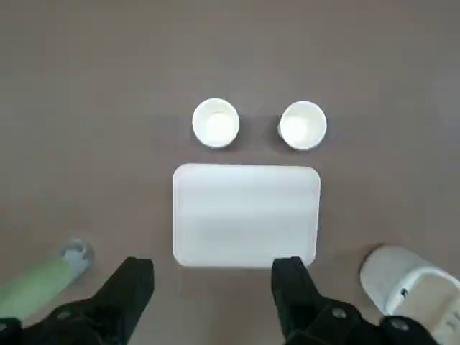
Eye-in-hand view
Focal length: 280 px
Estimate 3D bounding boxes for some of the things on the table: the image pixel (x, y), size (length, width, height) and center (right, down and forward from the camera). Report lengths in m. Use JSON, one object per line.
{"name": "white cup", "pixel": [302, 126], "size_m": [0.082, 0.062, 0.102], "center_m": [0.131, -0.084, 0.520]}
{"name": "white cup", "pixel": [215, 122], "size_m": [0.081, 0.081, 0.087], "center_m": [-0.025, -0.090, 0.527]}

